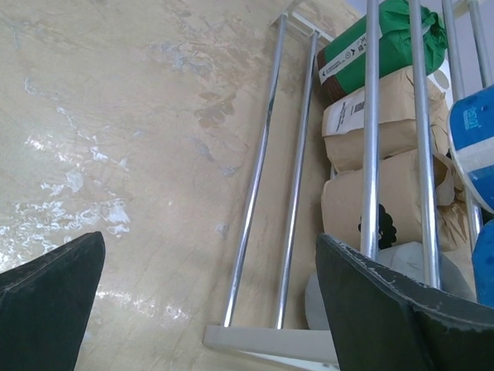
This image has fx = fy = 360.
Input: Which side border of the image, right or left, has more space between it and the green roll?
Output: Left.
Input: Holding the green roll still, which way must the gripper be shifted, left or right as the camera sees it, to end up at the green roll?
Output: Right.
